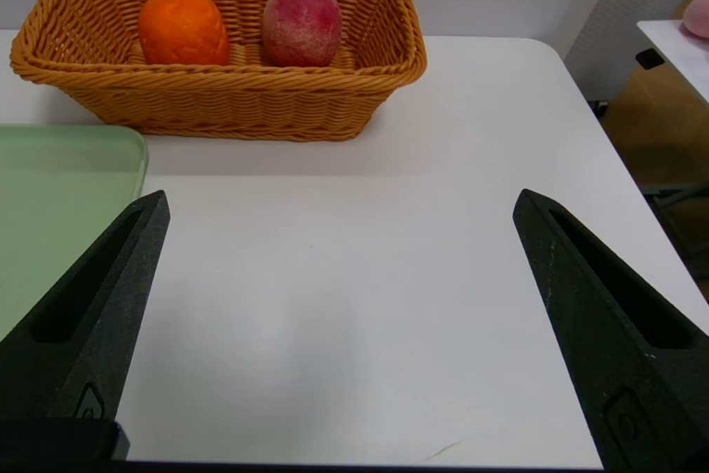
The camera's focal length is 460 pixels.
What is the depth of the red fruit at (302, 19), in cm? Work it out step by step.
Real size ≈ 6.8 cm
Edges: (263, 19), (341, 19)
Size in pixels = 341 − 263 = 78 px
Depth = focal length × real size ÷ size in pixels = 460 × 6.8 ÷ 78 = 40.1 cm
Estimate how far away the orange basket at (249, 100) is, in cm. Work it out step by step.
Real size ≈ 29.0 cm
Edges: (10, 55), (425, 55)
Size in pixels = 425 − 10 = 415 px
Depth = focal length × real size ÷ size in pixels = 460 × 29.0 ÷ 415 = 32.1 cm
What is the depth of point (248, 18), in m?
0.45
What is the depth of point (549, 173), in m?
0.39
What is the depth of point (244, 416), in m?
0.26
